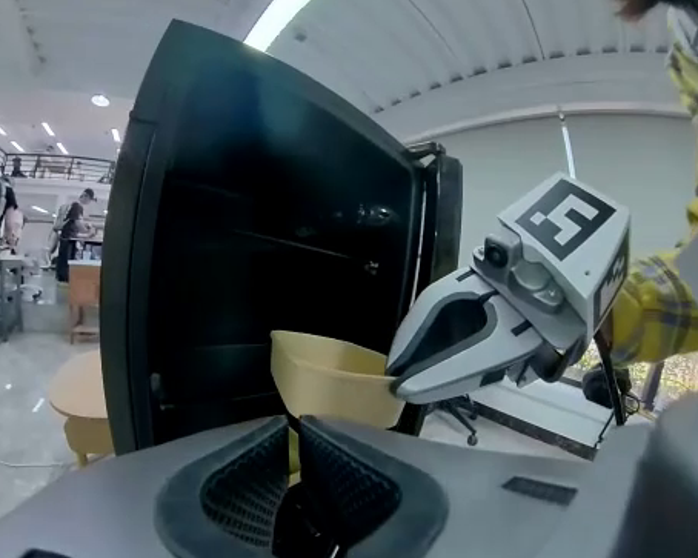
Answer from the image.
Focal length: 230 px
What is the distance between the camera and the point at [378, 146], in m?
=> It's about 0.278 meters away.
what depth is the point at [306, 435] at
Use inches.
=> Maybe 3.4 inches.
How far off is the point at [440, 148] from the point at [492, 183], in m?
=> The distance is about 1.938 meters.
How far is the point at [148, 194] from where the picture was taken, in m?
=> It's roughly 0.115 meters from the lens.
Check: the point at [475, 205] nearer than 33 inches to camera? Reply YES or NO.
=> NO
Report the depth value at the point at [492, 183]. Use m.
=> About 1.813 meters from the camera.
